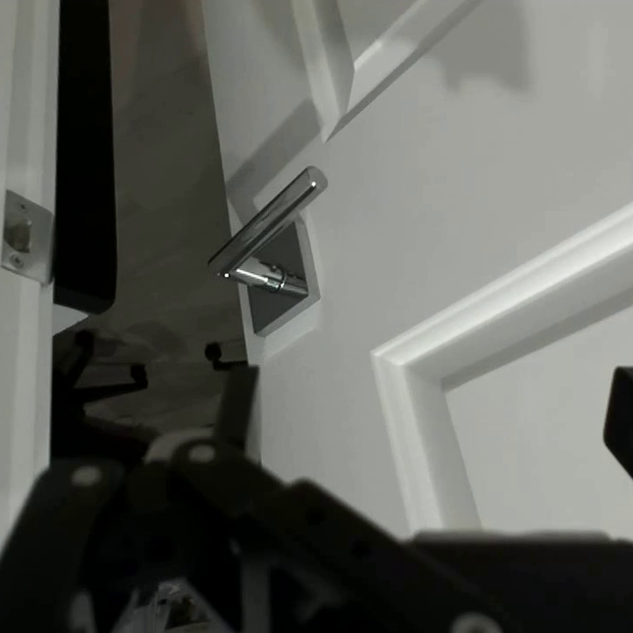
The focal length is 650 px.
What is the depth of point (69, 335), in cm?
308.5
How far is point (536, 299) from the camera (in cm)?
33.8
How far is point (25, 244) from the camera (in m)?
0.400
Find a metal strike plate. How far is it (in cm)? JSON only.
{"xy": [26, 238], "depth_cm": 40.4}
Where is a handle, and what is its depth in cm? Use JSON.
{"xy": [272, 225], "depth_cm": 43.0}
